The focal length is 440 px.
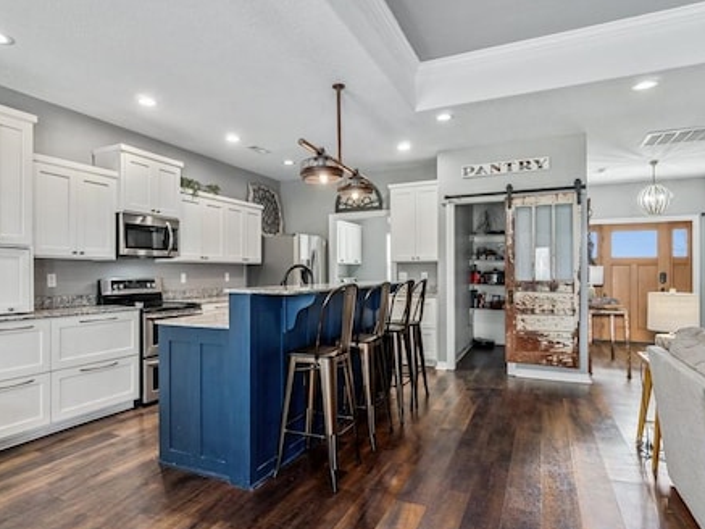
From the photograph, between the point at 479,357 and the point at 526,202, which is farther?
the point at 479,357

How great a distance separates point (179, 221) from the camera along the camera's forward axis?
489cm

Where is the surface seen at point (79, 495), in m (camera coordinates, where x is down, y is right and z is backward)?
(1.28, -1.51, -2.30)

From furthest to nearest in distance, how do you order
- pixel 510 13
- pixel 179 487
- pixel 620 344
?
pixel 620 344
pixel 510 13
pixel 179 487

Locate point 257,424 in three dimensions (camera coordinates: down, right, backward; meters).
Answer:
(0.95, -0.56, -2.51)

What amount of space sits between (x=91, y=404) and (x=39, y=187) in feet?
6.01

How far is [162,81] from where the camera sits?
139 inches

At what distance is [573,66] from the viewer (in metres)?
3.67

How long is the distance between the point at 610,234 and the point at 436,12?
20.7 feet

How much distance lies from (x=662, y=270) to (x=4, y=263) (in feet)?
29.7

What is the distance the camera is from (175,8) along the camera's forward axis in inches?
102

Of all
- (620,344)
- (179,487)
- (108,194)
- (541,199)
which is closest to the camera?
(179,487)

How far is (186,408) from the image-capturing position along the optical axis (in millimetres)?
2630

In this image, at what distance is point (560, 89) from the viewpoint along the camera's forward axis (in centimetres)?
376

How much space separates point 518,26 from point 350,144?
2.26 meters

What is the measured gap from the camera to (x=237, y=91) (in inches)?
147

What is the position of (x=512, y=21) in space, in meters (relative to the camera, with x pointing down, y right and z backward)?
(-1.82, 1.19, -3.39)

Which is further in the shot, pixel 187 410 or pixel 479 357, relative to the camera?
pixel 479 357

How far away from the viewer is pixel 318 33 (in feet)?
9.29

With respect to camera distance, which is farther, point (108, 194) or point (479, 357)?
point (479, 357)

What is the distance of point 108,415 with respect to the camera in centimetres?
366

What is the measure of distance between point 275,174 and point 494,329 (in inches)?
169

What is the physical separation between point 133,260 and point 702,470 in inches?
190
